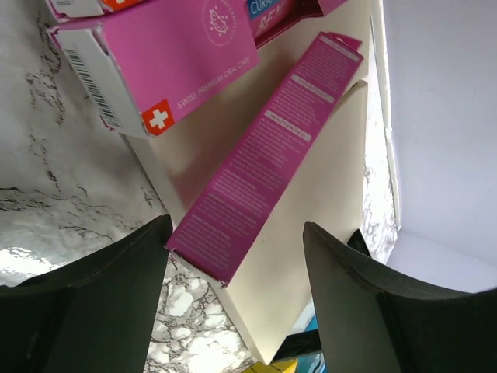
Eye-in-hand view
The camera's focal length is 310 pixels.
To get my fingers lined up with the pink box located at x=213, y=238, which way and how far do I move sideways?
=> I'd say 1.0 cm to the left.
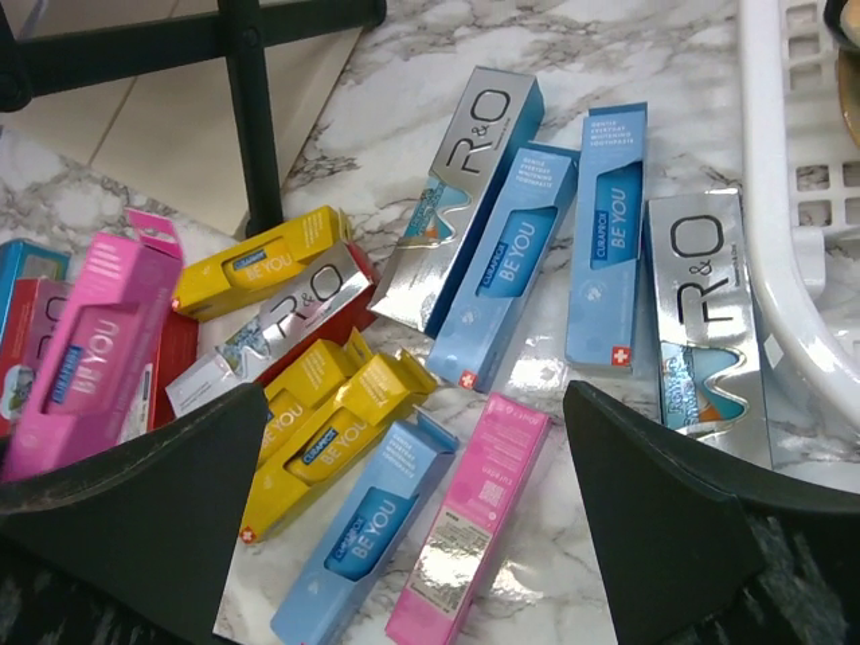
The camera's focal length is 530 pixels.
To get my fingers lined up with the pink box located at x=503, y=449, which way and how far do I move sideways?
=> I'd say 4.7 cm to the right.
